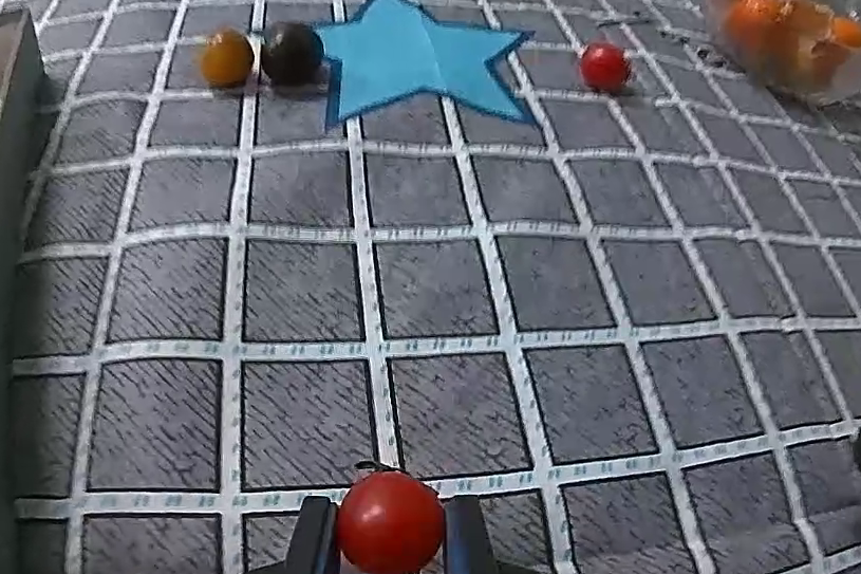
Input: To pick up the red cherry tomato @ <387, 515>, how wide is it across?
Output: Roughly 19 mm.
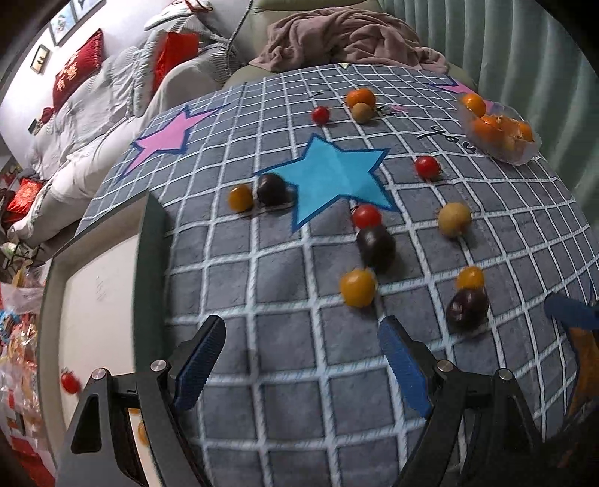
Input: To pick up the yellow fruit @ <358, 284>, how wide is it across?
Output: Roughly 20 mm.
